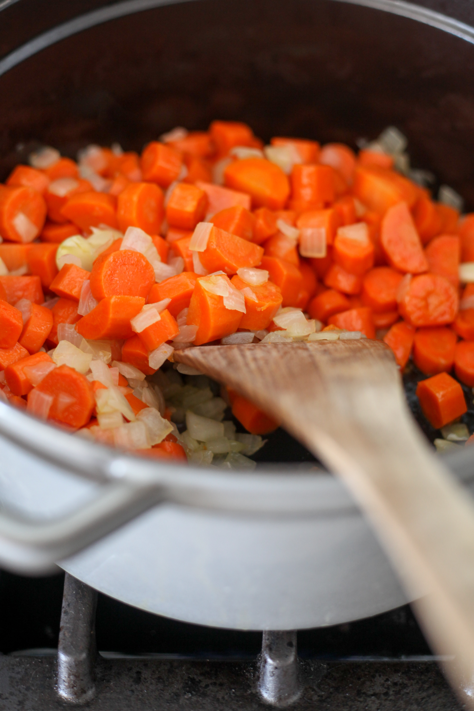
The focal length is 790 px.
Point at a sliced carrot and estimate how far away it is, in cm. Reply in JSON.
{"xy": [402, 240], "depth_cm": 31.7}
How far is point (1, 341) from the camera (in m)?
0.267
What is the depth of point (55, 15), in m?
0.293
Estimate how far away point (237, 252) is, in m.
0.282
